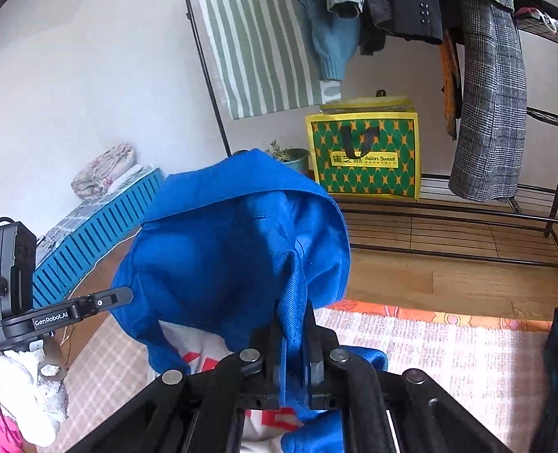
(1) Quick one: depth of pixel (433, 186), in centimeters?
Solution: 73 centimeters.
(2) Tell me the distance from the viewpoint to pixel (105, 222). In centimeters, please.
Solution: 142 centimeters.
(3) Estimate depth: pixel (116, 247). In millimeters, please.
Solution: 1458 millimeters.
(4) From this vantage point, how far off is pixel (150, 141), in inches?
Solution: 65 inches.
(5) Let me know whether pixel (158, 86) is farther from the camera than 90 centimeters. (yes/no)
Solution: Yes.
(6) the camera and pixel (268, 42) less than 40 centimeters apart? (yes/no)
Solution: No.
